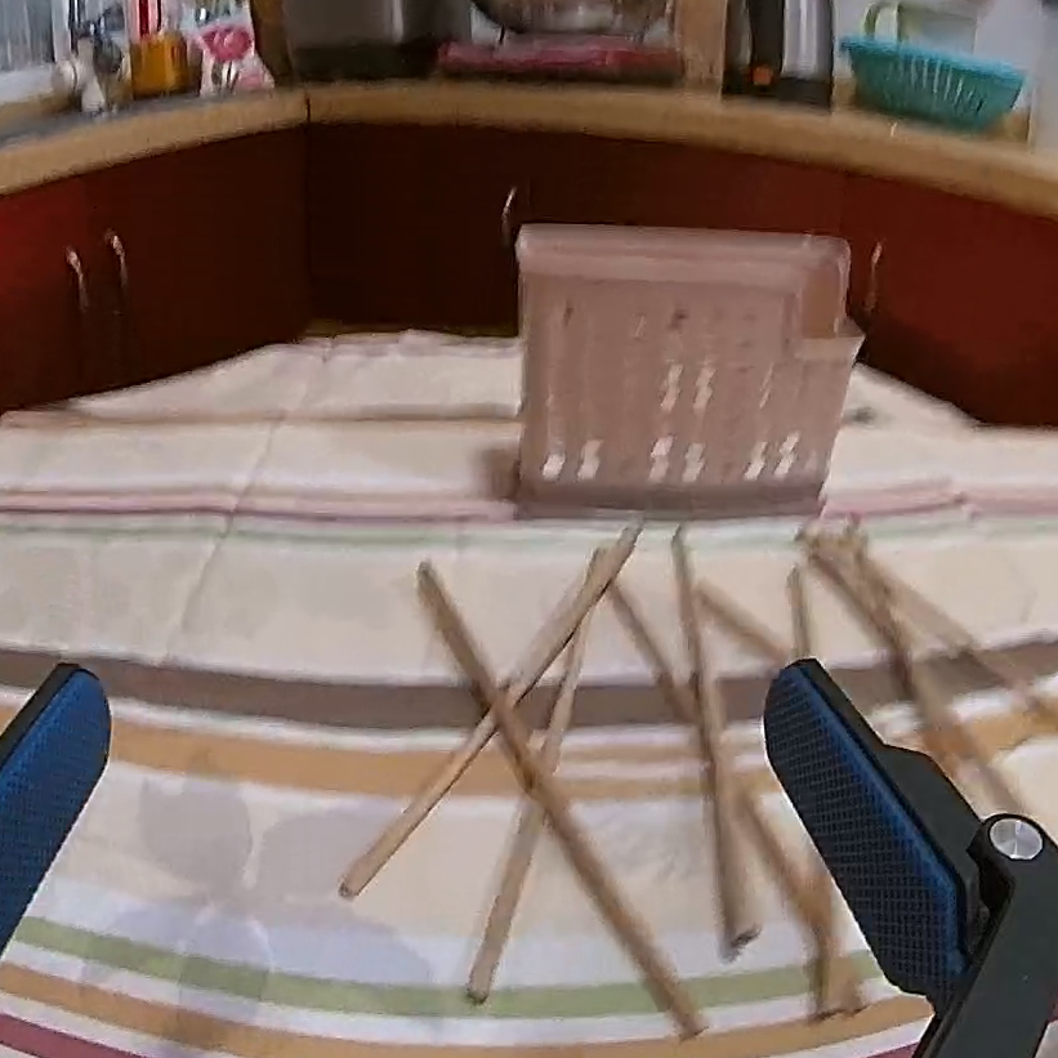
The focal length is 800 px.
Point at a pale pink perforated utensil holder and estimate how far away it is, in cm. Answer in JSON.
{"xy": [686, 365], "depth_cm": 38.5}
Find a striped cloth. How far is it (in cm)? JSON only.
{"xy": [192, 1016], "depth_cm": 19.6}
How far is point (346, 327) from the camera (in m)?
1.17
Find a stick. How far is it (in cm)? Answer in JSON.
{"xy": [543, 789], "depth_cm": 27.9}
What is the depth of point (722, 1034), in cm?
18.6
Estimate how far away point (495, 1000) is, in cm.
20.5
